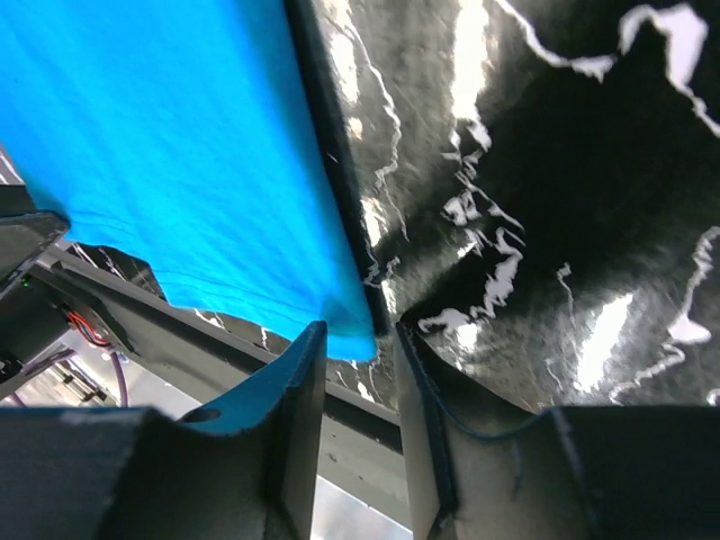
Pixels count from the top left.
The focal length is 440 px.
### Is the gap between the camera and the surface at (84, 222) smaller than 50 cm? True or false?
True

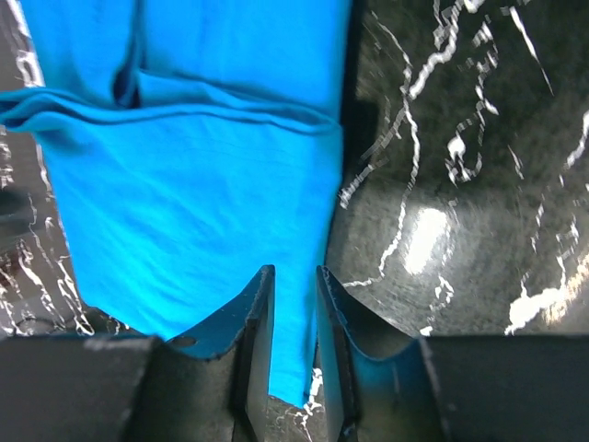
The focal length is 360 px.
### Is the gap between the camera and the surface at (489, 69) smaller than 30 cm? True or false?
True

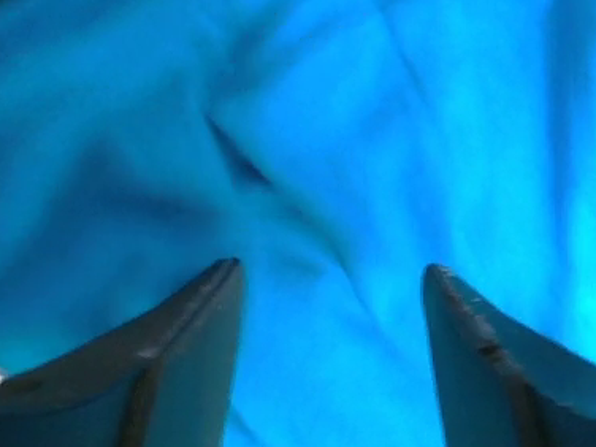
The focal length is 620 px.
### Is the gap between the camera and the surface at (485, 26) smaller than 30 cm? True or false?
True

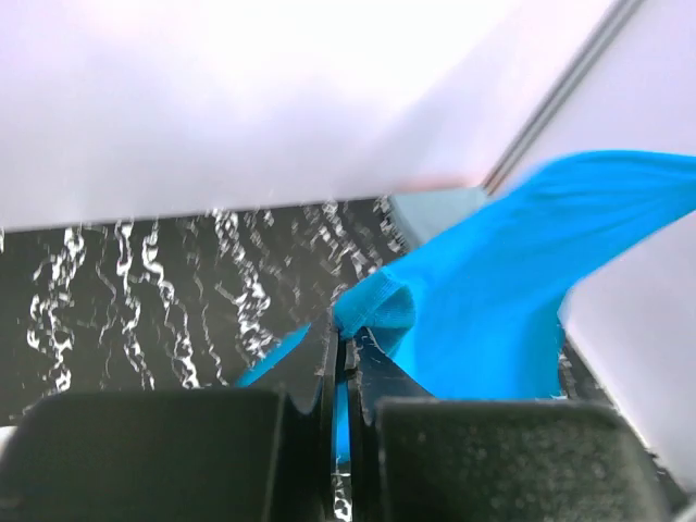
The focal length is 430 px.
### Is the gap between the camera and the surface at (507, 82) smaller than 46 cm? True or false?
False

